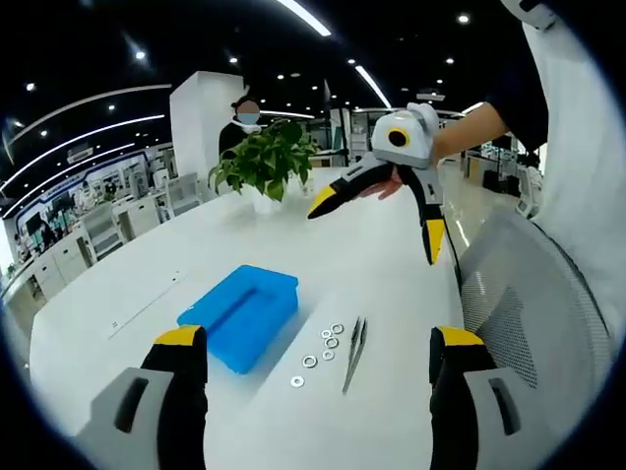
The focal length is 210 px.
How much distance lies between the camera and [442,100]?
398.2 centimetres

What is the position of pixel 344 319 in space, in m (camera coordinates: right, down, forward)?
(0.048, 0.128, 0.293)

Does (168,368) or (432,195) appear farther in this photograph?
(432,195)

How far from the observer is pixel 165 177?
2.701 meters

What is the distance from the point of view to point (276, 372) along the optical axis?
8.54 inches

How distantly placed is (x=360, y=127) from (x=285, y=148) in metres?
5.761

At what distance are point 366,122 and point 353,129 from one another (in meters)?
0.449

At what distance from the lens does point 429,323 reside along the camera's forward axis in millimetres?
254

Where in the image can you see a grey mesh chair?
(539, 296)

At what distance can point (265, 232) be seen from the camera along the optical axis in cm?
62.1

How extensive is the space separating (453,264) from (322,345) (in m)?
0.323

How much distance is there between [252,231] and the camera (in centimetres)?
63.8

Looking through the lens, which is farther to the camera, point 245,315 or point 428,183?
point 245,315

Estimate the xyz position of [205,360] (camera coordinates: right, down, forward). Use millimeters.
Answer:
(-50, 57, 74)

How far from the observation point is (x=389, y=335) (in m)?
0.252

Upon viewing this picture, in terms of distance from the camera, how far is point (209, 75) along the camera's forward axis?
2.315 metres

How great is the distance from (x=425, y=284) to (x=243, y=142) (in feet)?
2.511
